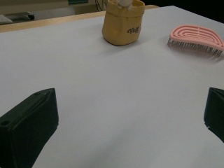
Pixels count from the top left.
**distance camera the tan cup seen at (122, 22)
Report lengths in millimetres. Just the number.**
289

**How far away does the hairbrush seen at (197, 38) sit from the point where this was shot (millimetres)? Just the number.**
314

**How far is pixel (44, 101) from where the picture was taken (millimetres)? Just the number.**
73

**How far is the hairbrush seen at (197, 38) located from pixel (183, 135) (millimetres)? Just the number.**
231

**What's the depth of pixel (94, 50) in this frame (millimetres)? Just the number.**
298

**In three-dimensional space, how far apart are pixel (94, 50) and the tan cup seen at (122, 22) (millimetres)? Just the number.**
77

